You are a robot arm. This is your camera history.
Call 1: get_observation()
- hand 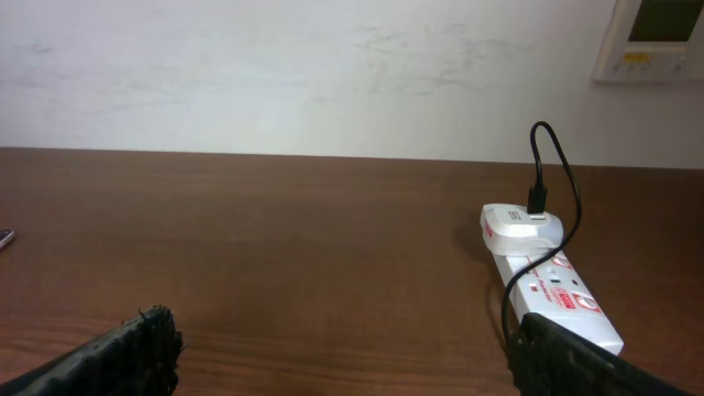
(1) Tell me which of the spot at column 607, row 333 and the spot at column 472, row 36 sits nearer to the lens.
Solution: the spot at column 607, row 333
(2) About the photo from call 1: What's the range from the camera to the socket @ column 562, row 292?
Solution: about 30.6 cm
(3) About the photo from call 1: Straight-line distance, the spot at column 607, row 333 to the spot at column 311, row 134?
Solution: about 48.0 cm
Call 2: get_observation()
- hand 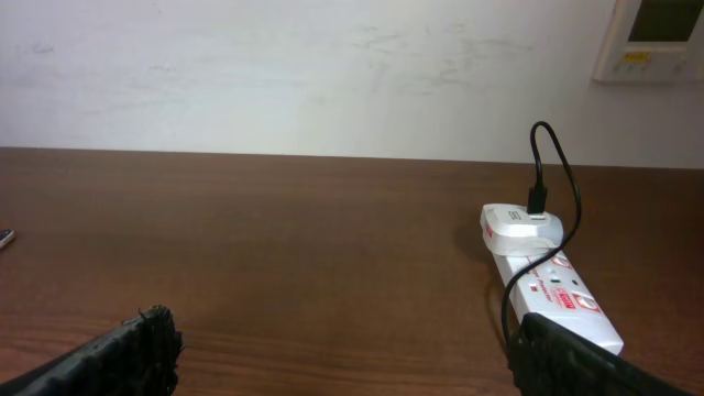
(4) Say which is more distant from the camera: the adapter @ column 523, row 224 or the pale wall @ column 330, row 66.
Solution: the pale wall
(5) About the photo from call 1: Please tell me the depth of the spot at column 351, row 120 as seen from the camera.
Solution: about 59.6 cm
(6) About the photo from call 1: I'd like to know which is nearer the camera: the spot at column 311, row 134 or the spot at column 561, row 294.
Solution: the spot at column 561, row 294
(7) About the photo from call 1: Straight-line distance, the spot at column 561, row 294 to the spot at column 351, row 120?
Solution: about 40.1 cm
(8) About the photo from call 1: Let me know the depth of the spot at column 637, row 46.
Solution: about 49.9 cm
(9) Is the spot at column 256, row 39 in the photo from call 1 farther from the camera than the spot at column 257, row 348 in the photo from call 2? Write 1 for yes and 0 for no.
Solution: 1
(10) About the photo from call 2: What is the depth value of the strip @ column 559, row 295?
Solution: about 30.3 cm
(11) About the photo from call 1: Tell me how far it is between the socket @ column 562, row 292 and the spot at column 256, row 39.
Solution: about 51.6 cm
